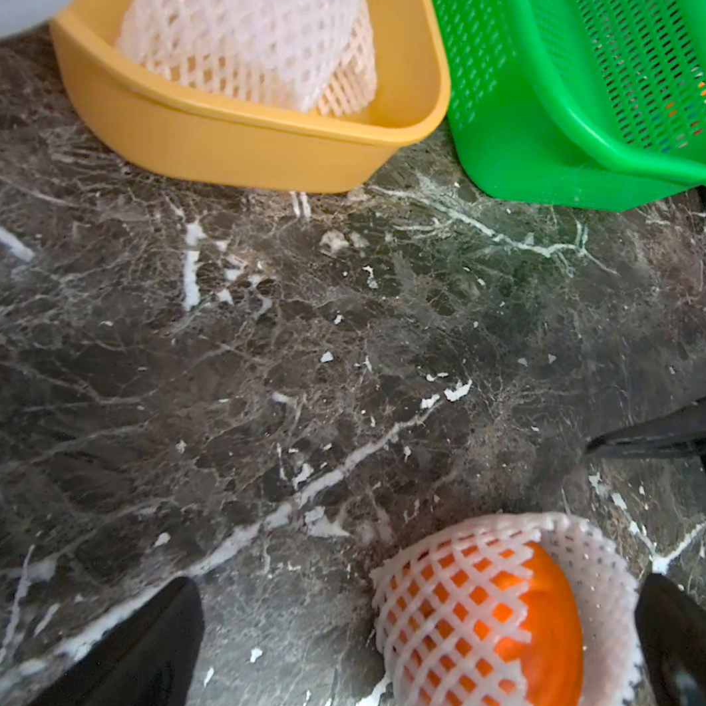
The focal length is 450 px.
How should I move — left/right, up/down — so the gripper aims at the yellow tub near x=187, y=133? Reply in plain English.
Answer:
Aiming the tool tip at the yellow tub without moving forward requires 3.1 inches left and 3.1 inches up.
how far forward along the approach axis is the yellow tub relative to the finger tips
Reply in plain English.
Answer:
The yellow tub lies ahead of the gripper tips, along the gripper axis, by 4.3 inches.
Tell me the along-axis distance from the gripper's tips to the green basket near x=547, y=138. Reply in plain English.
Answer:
Along where the gripper points, the separation between its tips and the green basket near x=547, y=138 is 7.7 inches.
